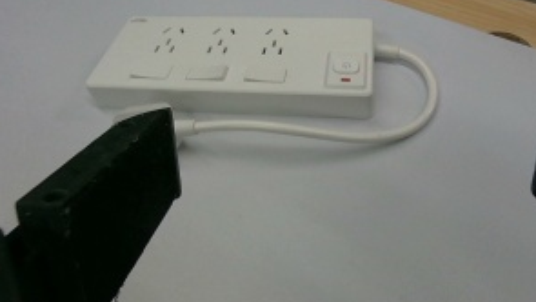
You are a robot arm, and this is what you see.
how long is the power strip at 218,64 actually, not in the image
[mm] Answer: around 210 millimetres
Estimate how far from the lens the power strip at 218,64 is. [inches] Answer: around 11.6 inches
